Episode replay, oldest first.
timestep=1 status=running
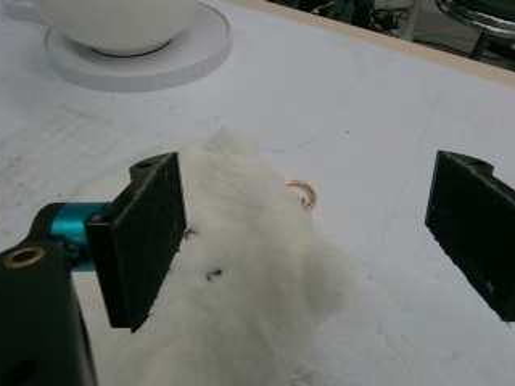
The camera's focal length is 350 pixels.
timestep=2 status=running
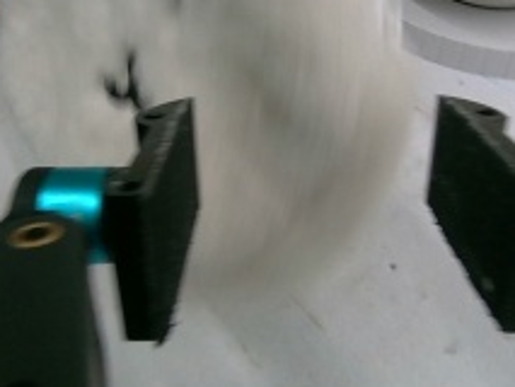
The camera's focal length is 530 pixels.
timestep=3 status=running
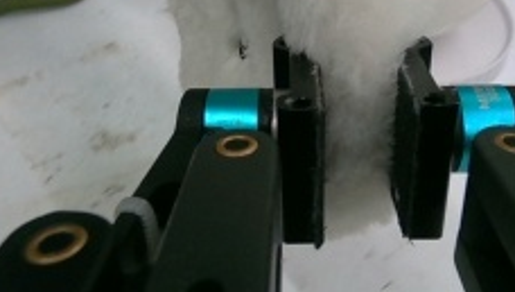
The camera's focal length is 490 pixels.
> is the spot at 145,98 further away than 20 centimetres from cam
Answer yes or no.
Yes
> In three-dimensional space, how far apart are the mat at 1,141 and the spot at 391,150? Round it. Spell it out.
Twenty-one centimetres
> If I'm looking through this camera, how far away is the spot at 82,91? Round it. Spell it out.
Twenty-eight centimetres
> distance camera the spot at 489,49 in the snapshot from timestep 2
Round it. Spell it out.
Twenty-three centimetres
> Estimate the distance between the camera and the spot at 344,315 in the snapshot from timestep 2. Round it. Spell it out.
Seventeen centimetres
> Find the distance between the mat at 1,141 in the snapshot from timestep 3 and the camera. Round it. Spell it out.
Twenty-five centimetres
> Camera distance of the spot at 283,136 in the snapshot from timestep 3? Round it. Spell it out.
Nine centimetres
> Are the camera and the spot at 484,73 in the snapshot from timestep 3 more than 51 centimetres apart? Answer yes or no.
No
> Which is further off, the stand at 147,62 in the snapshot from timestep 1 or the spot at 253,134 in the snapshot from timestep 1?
The stand at 147,62 in the snapshot from timestep 1
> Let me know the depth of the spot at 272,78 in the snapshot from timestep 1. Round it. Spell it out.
Thirty-one centimetres
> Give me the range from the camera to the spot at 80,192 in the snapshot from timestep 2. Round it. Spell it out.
Nine centimetres
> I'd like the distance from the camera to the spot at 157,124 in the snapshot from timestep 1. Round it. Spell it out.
Twenty-six centimetres
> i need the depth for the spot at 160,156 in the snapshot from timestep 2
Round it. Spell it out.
Nine centimetres
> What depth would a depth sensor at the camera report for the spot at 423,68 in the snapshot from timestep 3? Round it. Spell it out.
Ten centimetres
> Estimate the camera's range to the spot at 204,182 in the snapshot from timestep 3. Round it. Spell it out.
Seven centimetres
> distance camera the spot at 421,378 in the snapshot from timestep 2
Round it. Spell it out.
Sixteen centimetres
